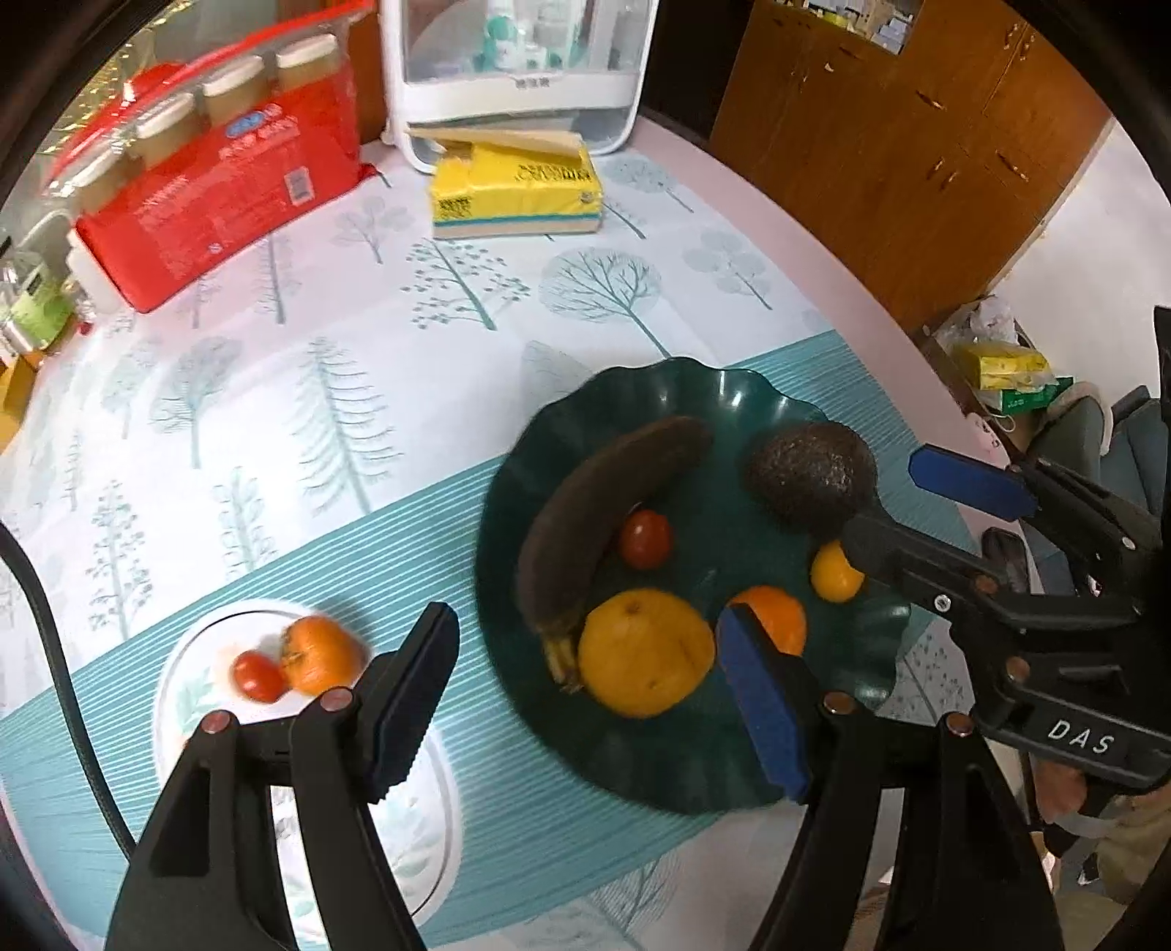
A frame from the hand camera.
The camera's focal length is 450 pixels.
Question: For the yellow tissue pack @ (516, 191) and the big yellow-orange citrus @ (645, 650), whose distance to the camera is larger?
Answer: the yellow tissue pack

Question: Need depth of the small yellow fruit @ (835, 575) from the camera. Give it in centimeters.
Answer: around 20.6 cm

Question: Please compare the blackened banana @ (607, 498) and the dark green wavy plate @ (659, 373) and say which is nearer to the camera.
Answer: the blackened banana

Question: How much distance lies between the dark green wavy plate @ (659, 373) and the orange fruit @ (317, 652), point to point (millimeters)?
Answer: around 226 mm

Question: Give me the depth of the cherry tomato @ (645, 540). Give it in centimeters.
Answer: around 20.0 cm

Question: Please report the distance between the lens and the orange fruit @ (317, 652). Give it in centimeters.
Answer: around 16.1 cm

